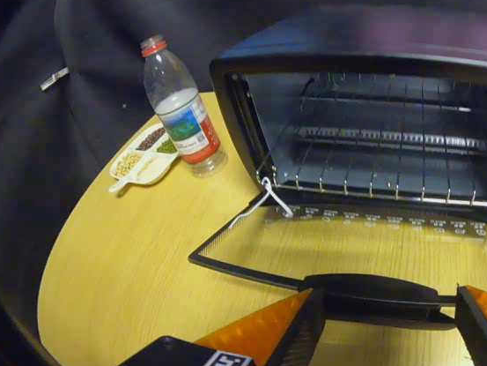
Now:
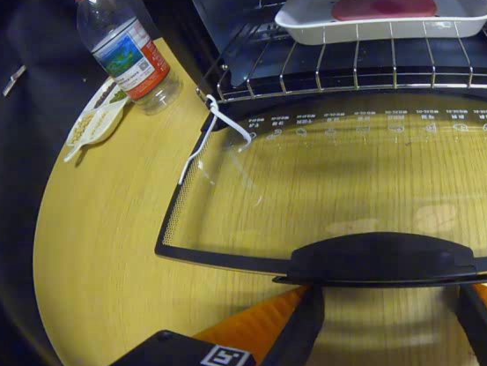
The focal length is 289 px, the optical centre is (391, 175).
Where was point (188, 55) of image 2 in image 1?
[246, 149]
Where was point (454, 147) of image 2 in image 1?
[432, 248]
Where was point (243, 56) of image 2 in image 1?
[284, 150]
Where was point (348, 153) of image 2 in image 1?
[356, 244]
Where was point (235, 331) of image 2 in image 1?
on the gripper
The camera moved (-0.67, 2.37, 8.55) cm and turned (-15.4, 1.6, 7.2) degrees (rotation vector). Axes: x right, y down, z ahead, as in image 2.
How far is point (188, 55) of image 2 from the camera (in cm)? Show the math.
Match in image 1: (246, 149)
Lens distortion: too large to triangulate
Depth ≈ 14.2 cm
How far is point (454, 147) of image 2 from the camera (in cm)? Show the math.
Match in image 1: (432, 248)
Lens distortion: too large to triangulate
Depth ≈ 20.1 cm
